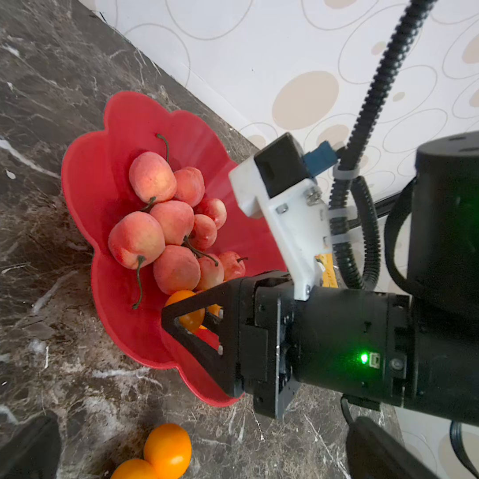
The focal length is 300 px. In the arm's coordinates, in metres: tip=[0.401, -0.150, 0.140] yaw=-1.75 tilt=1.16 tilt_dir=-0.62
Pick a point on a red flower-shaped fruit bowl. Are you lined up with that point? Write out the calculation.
Red flower-shaped fruit bowl: pixel (94, 182)
Going straight down, the gripper lands at: (47, 436)
Error right in the picture ≈ -0.019 m (as if seen from straight overhead; perspective puts the point's pixel right of the landing spot)
Error up in the picture ≈ 0.149 m
Picture right, in the arm's axes = (cos(yaw), sin(yaw)) = (cos(-1.75), sin(-1.75)) = (-0.178, -0.984)
Picture up, in the arm's axes = (-sin(yaw), cos(yaw)) = (0.984, -0.178)
Move = error right × picture right + error up × picture up = -0.019 × (-0.178, -0.984) + 0.149 × (0.984, -0.178) = (0.150, -0.008) m
New position = tip + move = (0.401, -0.150) + (0.150, -0.008) = (0.551, -0.158) m
Length of the move = √(0.150² + (-0.008)²) = 0.150 m
Lined up (within 0.02 m)? 0.150 ≥ 0.02, so no
